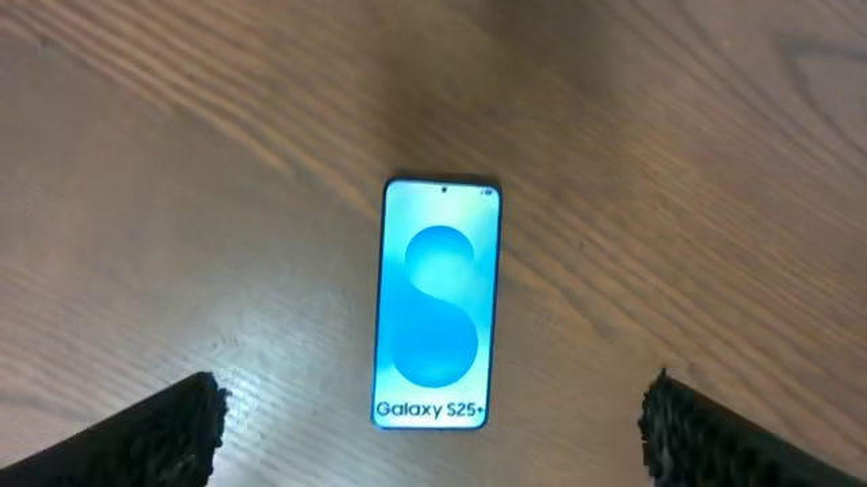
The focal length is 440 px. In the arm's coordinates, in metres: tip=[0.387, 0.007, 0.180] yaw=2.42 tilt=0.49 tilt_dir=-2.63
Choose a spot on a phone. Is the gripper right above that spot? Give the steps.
Phone: pixel (439, 305)
Where the gripper would land: (384, 298)
Offset right in the picture ≈ 0.034 m
Offset up in the picture ≈ -0.004 m
Picture right, in the arm's axes = (cos(yaw), sin(yaw)) = (cos(2.42), sin(2.42)) = (-0.751, 0.661)
Picture up, in the arm's axes = (-sin(yaw), cos(yaw)) = (-0.661, -0.751)
Move = offset right × picture right + offset up × picture up = 0.034 × (-0.751, 0.661) + (-0.004) × (-0.661, -0.751) = (-0.023, 0.025) m
Target = tip + move = (0.387, 0.007) + (-0.023, 0.025) = (0.364, 0.032) m
Distance to move = √((-0.023)² + 0.025²) = 0.034 m
Lined up (within 0.02 m)? 0.034 ≥ 0.02, so no
